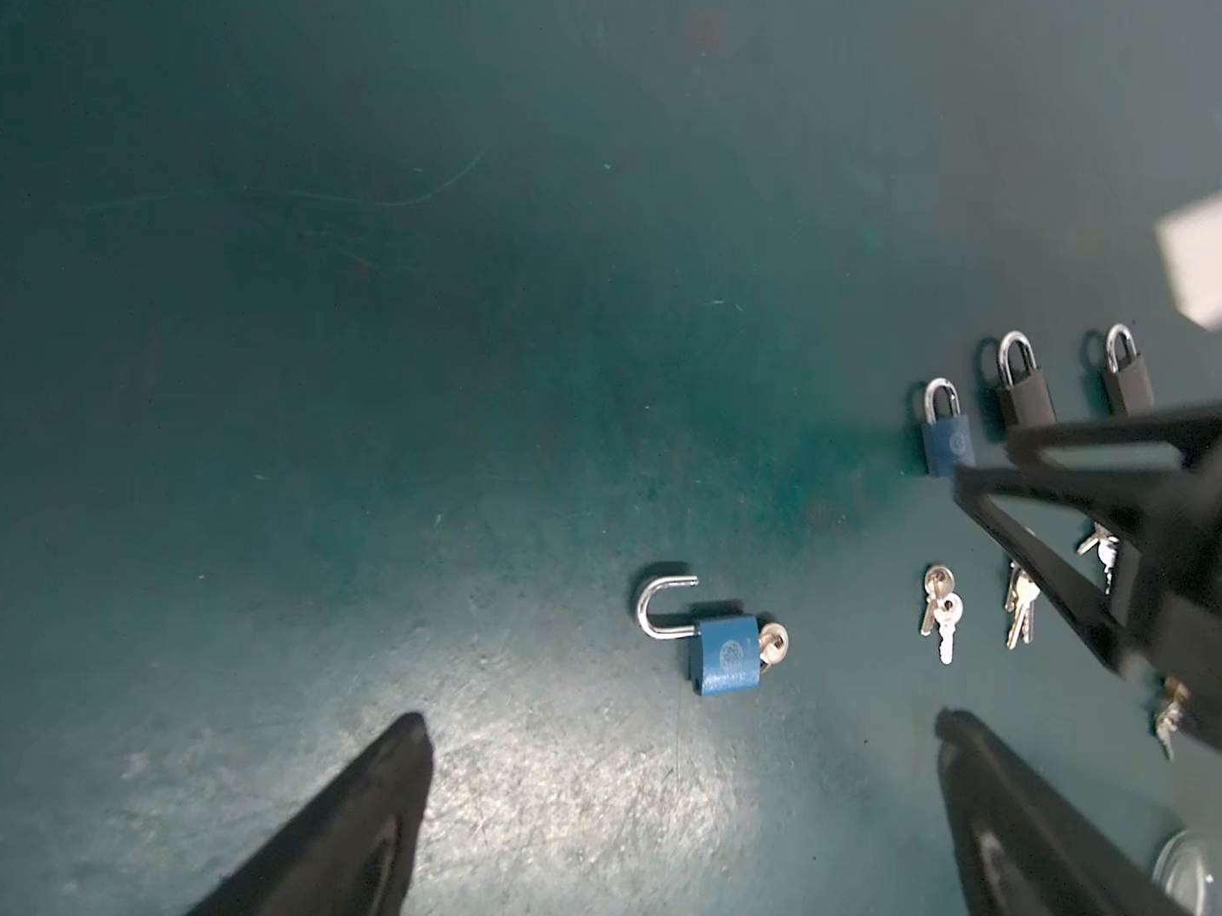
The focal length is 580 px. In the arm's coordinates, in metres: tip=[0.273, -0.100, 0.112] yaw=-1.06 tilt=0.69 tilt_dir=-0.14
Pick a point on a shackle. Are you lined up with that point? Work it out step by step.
Shackle: at (664, 606)
Going straight down, the gripper lands at: (529, 608)
Offset right in the image: about 0.049 m
Offset up in the image: about -0.005 m
Image right, in the arm's axes = (cos(yaw), sin(yaw)) = (cos(-1.06), sin(-1.06)) = (0.489, -0.872)
Image up, in the arm's axes = (-sin(yaw), cos(yaw)) = (0.872, 0.489)
Move = offset right * image right + offset up * image up = 0.049 * (0.489, -0.872) + (-0.005) * (0.872, 0.489) = (0.020, -0.045) m
New position = tip + move = (0.273, -0.100) + (0.020, -0.045) = (0.293, -0.145) m
Length of the move = sqrt(0.020^2 + (-0.045)^2) = 0.049 m
Lined up (within 0.02 m)? 0.049 >= 0.02, so no
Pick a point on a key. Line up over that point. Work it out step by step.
Key: at (774, 642)
Going straight down, the gripper lands at: (529, 608)
Offset right in the image: about 0.094 m
Offset up in the image: about -0.023 m
Image right, in the arm's axes = (cos(yaw), sin(yaw)) = (cos(-1.06), sin(-1.06)) = (0.489, -0.872)
Image up, in the arm's axes = (-sin(yaw), cos(yaw)) = (0.872, 0.489)
Move = offset right * image right + offset up * image up = 0.094 * (0.489, -0.872) + (-0.023) * (0.872, 0.489) = (0.026, -0.093) m
New position = tip + move = (0.273, -0.100) + (0.026, -0.093) = (0.299, -0.193) m
Length of the move = sqrt(0.026^2 + (-0.093)^2) = 0.097 m
Lined up to begin with (within 0.02 m)? 0.097 >= 0.02, so no
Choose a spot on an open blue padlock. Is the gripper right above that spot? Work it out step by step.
Open blue padlock: at (724, 654)
Going straight down, the gripper lands at: (529, 608)
Offset right in the image: about 0.068 m
Offset up in the image: about -0.021 m
Image right, in the arm's axes = (cos(yaw), sin(yaw)) = (cos(-1.06), sin(-1.06)) = (0.489, -0.872)
Image up, in the arm's axes = (-sin(yaw), cos(yaw)) = (0.872, 0.489)
Move = offset right * image right + offset up * image up = 0.068 * (0.489, -0.872) + (-0.021) * (0.872, 0.489) = (0.015, -0.070) m
New position = tip + move = (0.273, -0.100) + (0.015, -0.070) = (0.288, -0.170) m
Length of the move = sqrt(0.015^2 + (-0.070)^2) = 0.072 m
Lined up (within 0.02 m)? 0.072 >= 0.02, so no
